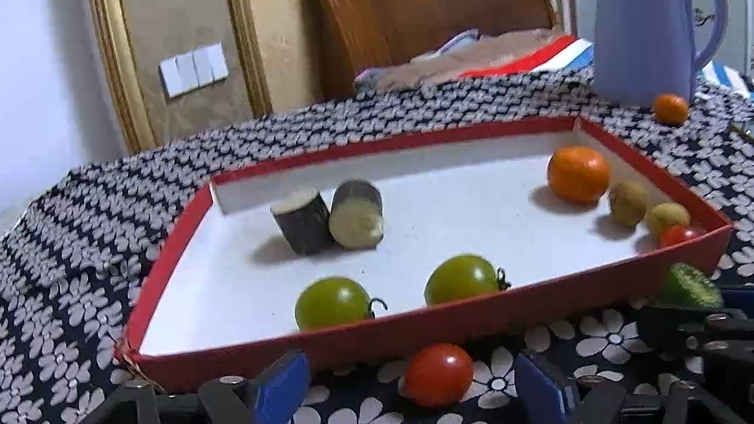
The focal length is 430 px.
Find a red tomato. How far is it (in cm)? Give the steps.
Pixel: (438, 374)
Opposite edges: (424, 406), (453, 344)
Size in pixels = √((453 − 424)² + (406 − 344)²) = 68 px
Physical size ≈ 2.7 cm
Depth = focal length × physical size / size in pixels = 430 × 2.7 / 68 = 17.1 cm
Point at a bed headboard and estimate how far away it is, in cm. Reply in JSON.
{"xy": [428, 20], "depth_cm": 143.9}
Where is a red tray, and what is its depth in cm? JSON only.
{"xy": [417, 325], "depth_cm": 17.4}
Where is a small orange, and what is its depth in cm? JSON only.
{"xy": [670, 109], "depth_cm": 41.5}
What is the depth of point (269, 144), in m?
0.504
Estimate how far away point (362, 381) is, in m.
0.185
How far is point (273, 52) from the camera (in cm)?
109.4
